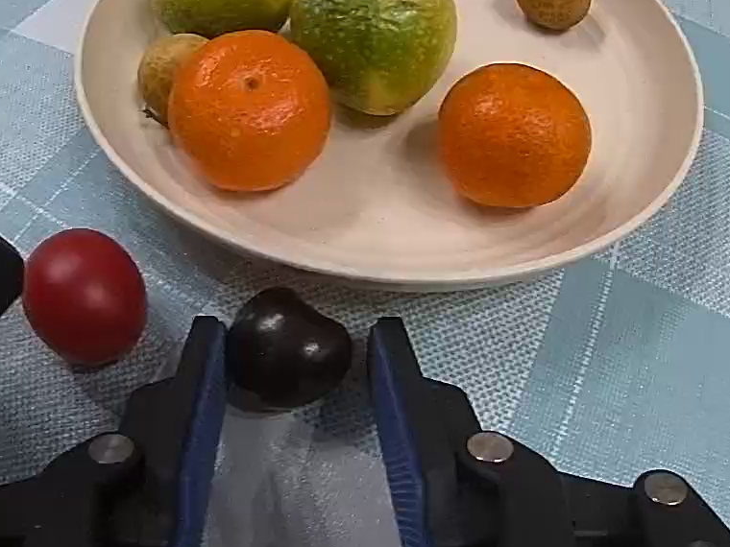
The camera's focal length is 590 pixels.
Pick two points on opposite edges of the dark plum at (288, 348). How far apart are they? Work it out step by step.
Real span ≈ 2.7 cm
Edges: (286, 288), (292, 410)
Span in the image = √((292 - 286)² + (410 - 288)²) = 122 px
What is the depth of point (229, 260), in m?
0.157
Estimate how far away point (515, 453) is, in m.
0.075
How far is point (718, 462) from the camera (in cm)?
11.0
